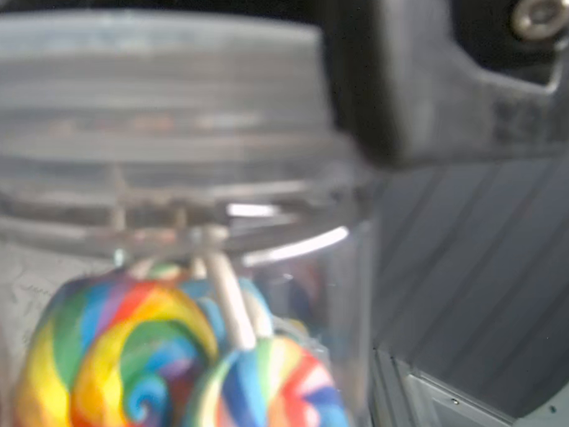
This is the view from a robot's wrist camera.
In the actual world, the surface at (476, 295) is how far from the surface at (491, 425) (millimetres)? approximately 179 mm
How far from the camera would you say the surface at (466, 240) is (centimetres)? approximately 67.5 cm
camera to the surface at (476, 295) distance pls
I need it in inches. approximately 27.7 in
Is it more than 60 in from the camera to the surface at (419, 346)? nope
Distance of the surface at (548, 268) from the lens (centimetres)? approximately 68.9 cm
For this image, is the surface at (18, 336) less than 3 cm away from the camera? nope
